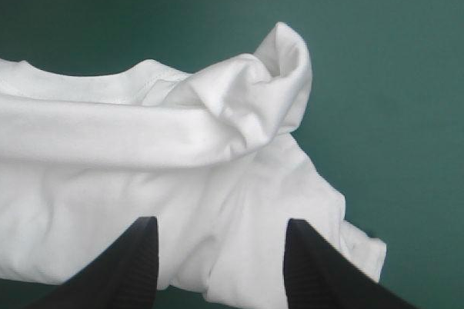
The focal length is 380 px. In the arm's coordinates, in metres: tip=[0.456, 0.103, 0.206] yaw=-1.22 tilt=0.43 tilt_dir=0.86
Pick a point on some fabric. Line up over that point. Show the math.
Fabric: at (78, 155)
Spot straight below the gripper: (258, 200)
Offset right in the image: about -0.094 m
Offset up in the image: about 0.026 m
Image right, in the arm's axes = (cos(yaw), sin(yaw)) = (cos(-1.22), sin(-1.22)) = (0.344, -0.939)
Image up, in the arm's axes = (-sin(yaw), cos(yaw)) = (0.939, 0.344)
Move = offset right * image right + offset up * image up = -0.094 * (0.344, -0.939) + 0.026 * (0.939, 0.344) = (-0.008, 0.097) m
Target = tip + move = (0.456, 0.103) + (-0.008, 0.097) = (0.448, 0.200) m
Length of the move = sqrt((-0.008)^2 + 0.097^2) = 0.097 m
Lined up before the move (within 0.02 m)? 0.097 >= 0.02, so no
